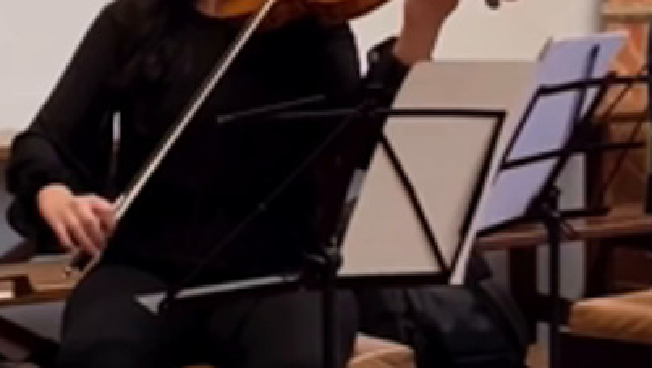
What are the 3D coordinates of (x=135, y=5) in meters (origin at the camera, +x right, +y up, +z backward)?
(-0.26, 0.24, -5.00)

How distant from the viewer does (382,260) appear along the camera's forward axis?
4235 millimetres

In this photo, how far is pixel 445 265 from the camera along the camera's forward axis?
4.28 metres

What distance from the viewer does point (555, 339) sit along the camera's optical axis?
544cm

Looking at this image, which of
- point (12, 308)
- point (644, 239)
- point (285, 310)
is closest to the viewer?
point (285, 310)

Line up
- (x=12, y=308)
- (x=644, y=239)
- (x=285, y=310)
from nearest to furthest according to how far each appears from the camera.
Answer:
(x=285, y=310)
(x=12, y=308)
(x=644, y=239)

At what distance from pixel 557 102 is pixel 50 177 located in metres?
0.64

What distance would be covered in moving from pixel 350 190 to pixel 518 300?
3138 millimetres

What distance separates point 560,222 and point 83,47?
69cm

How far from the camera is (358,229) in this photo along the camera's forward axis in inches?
164

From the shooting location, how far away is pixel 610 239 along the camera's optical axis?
7.28 metres

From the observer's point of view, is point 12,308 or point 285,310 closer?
point 285,310

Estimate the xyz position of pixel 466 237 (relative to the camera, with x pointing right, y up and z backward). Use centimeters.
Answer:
(16, -6, -430)

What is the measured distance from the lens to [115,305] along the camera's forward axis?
4.75 meters

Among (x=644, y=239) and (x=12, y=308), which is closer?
(x=12, y=308)

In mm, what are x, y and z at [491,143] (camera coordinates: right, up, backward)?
(185, 45, -4210)

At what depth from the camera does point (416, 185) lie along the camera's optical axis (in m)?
4.18

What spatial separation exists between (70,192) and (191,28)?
1.49ft

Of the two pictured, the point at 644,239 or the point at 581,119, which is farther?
the point at 644,239

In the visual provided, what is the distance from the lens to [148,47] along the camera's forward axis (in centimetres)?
491

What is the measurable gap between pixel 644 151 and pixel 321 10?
9.71ft

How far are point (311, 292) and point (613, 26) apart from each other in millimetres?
3359

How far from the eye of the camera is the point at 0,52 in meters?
6.23
